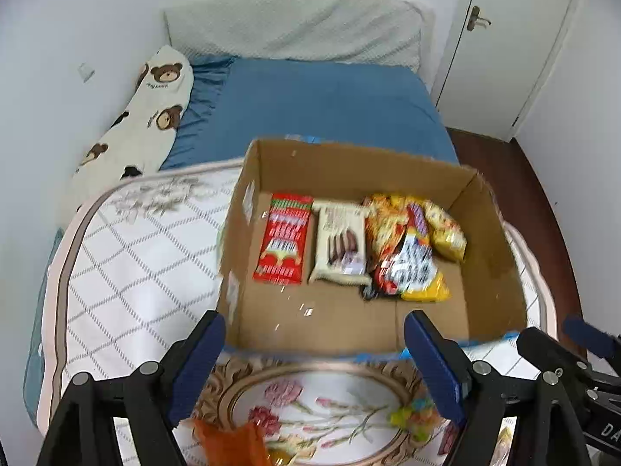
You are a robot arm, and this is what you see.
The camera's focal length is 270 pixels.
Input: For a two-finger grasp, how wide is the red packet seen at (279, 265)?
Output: It measures about 5.1 centimetres.
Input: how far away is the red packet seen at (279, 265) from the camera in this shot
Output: 30.9 centimetres or so.
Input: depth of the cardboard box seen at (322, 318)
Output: I'd say 29.4 centimetres.
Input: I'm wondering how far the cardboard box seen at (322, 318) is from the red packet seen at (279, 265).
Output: I get 7.9 centimetres.
